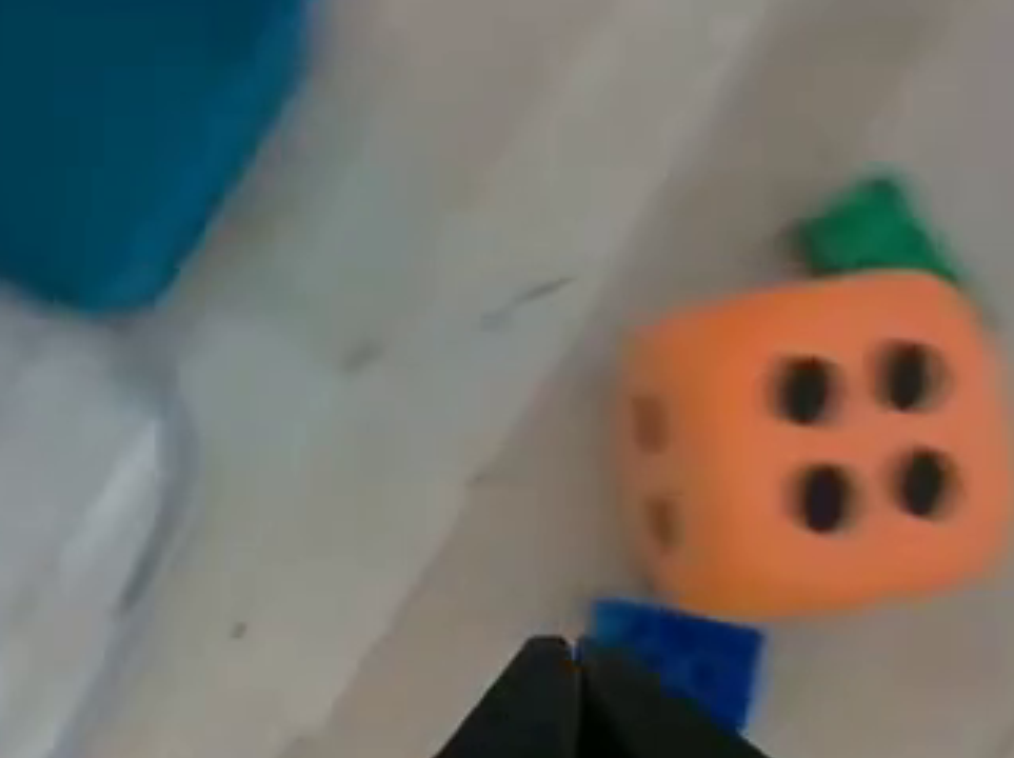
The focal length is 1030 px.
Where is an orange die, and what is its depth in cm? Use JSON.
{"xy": [819, 446], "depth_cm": 23.9}
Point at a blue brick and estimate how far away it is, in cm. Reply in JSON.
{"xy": [699, 652], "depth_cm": 29.7}
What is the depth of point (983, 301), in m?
0.33
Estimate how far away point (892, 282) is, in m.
0.25
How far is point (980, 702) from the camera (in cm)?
32.6
